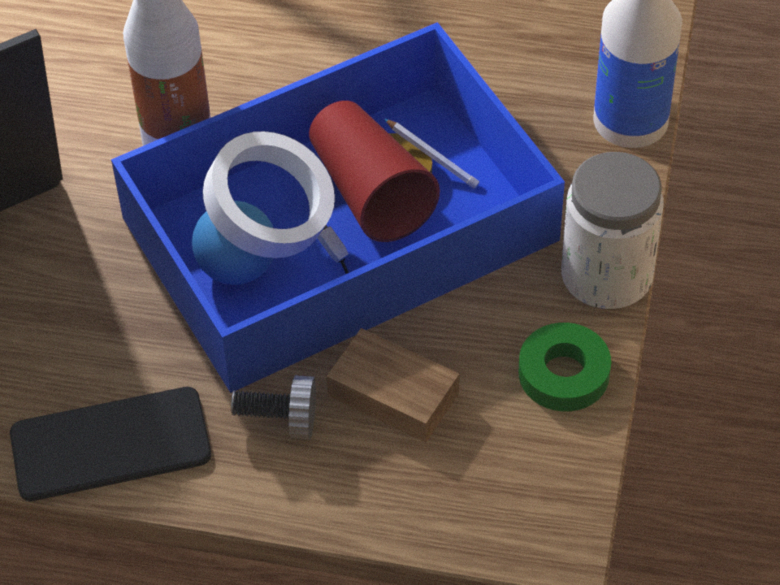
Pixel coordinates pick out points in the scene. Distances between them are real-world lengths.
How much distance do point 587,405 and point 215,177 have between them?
13.23 inches

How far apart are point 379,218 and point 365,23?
24.8cm

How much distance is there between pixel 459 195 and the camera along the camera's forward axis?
1684 mm

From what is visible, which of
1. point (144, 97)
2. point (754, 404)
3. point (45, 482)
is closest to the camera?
point (45, 482)

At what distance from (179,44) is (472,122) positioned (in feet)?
0.872

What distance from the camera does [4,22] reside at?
1817 millimetres

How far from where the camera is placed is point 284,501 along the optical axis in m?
1.516

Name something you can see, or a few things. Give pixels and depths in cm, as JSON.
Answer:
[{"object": "bolt", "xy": [282, 405], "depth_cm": 153.1}]

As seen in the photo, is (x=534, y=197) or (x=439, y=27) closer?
(x=534, y=197)

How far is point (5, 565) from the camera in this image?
2343mm

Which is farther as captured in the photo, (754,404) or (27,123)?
(754,404)

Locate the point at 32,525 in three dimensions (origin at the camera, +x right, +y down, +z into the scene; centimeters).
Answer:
(-41.7, 27.2, 237.4)

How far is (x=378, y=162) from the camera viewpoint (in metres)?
1.593

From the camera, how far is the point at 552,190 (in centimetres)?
159.8

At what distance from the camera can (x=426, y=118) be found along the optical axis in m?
1.735

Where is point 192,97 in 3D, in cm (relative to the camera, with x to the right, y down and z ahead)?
(-15.9, -15.8, 164.7)

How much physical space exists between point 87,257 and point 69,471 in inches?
8.25

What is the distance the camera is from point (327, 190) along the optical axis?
5.266 feet
